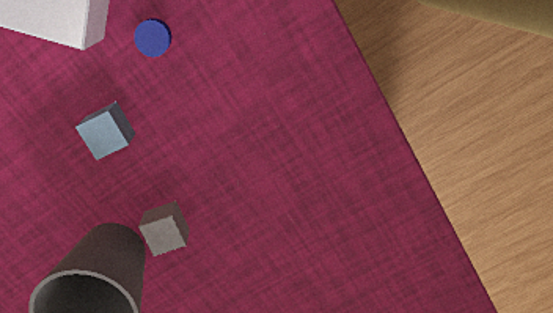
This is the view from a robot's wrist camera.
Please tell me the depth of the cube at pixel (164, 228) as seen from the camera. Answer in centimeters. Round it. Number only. 37
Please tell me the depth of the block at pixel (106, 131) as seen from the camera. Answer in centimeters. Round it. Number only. 35
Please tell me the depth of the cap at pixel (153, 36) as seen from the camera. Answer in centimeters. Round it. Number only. 34
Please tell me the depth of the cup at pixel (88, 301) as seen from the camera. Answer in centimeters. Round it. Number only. 38
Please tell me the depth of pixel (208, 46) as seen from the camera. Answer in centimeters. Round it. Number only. 36
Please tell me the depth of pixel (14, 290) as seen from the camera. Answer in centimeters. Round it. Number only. 41
